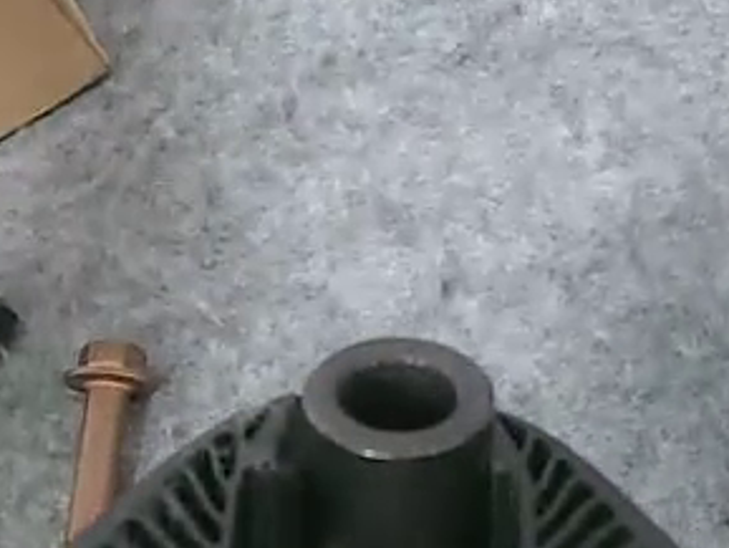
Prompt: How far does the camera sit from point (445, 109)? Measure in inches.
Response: Around 11.6 inches.

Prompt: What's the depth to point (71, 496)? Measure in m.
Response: Estimated at 0.265 metres.

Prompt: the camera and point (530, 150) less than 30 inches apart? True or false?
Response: true

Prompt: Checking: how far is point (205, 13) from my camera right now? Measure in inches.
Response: Estimated at 13.1 inches.

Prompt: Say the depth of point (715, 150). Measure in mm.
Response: That's 267 millimetres.

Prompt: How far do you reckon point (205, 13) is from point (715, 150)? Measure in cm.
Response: That's roughly 15.3 centimetres.

